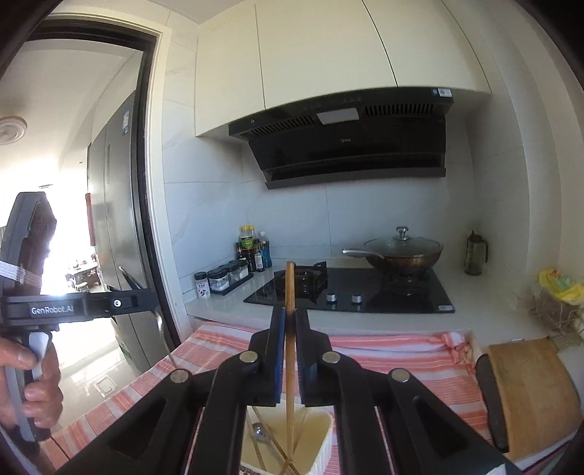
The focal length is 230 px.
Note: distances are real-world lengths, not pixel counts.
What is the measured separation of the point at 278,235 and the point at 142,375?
0.974 m

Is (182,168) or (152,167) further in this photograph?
(182,168)

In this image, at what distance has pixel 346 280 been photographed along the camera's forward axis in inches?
36.28

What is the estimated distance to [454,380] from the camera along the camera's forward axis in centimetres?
34.5

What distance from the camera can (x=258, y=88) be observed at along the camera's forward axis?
71.8 cm

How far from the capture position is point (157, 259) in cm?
76.9

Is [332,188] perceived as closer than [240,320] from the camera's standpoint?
No

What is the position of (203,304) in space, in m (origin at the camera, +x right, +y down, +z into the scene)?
(-0.340, 0.209, 0.841)

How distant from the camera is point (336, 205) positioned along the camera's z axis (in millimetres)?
1096

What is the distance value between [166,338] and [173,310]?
21.4cm

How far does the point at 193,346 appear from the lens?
2.111ft

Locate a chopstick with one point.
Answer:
(290, 347)

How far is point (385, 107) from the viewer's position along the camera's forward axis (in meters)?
0.621

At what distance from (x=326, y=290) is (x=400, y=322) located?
34.2 cm

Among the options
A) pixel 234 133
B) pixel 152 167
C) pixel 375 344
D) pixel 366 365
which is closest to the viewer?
pixel 366 365

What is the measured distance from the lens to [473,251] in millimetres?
747

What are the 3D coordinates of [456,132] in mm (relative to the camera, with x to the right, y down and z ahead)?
(825, -590, 743)

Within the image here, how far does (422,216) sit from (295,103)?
29.81 inches
